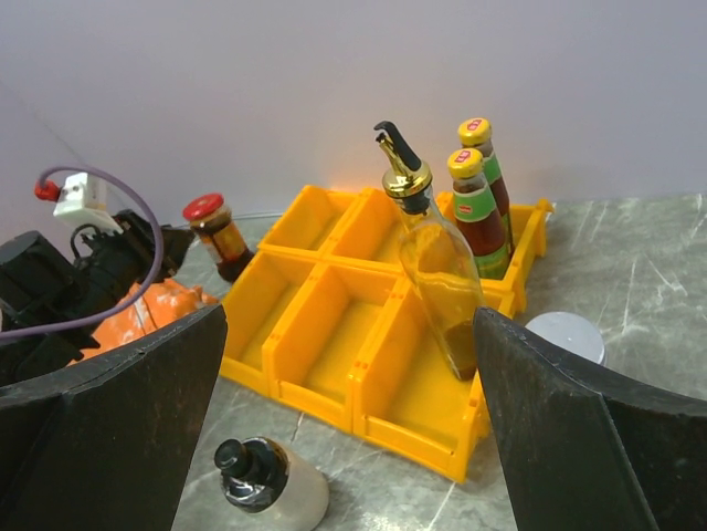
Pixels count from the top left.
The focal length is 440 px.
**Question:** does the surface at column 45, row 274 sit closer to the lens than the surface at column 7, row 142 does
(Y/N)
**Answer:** Y

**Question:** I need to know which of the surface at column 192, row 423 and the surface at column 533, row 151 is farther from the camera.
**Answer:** The surface at column 533, row 151 is the more distant one.

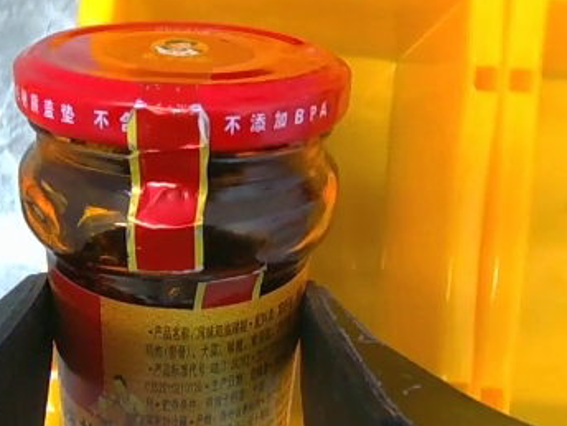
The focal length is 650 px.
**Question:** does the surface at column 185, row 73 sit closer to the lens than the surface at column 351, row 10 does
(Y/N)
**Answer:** Y

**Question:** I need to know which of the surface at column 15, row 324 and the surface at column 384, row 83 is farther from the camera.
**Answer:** The surface at column 384, row 83 is the more distant one.

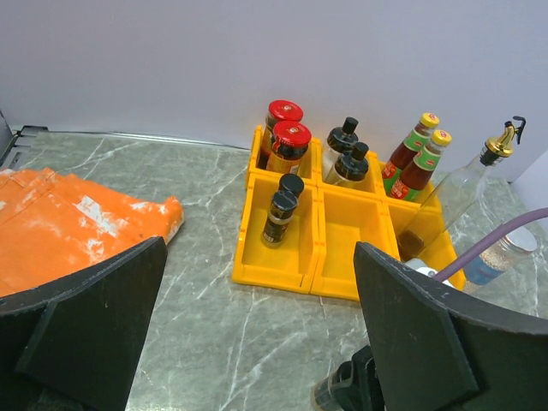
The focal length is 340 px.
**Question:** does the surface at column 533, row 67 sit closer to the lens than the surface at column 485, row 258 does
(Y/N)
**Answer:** N

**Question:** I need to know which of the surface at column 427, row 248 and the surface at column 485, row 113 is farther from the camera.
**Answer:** The surface at column 485, row 113 is the more distant one.

